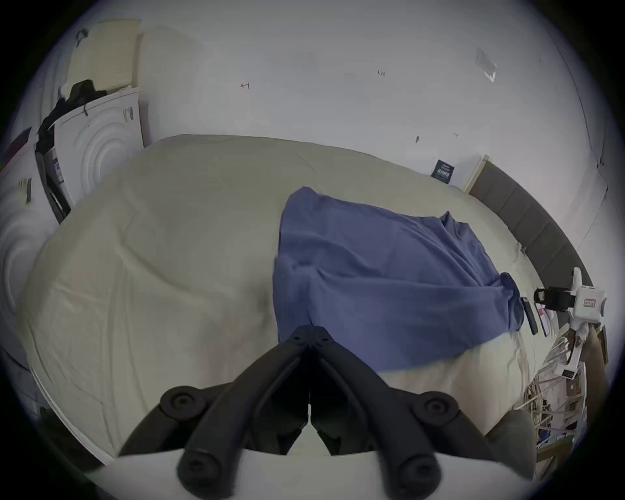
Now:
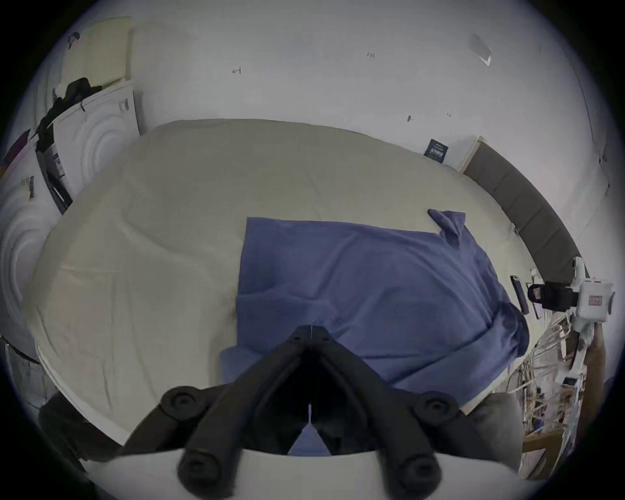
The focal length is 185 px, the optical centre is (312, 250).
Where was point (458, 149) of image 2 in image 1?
[464, 169]
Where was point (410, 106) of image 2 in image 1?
[418, 127]
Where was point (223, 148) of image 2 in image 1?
[231, 167]
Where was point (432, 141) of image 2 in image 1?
[439, 161]
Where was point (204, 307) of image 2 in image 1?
[219, 357]
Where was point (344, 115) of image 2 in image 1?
[353, 136]
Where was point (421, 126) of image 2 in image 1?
[428, 147]
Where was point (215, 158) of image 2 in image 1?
[224, 178]
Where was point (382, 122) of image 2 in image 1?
[391, 143]
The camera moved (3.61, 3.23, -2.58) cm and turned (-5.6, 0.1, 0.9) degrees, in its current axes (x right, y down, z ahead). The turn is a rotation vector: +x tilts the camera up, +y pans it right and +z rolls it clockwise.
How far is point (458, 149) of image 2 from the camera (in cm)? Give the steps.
Same point in image 1: (464, 169)
Lens distortion: too large to triangulate
Depth ≈ 94.6 cm
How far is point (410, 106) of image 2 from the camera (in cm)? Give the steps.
Same point in image 1: (418, 127)
Lens distortion: too large to triangulate
Depth ≈ 76.8 cm
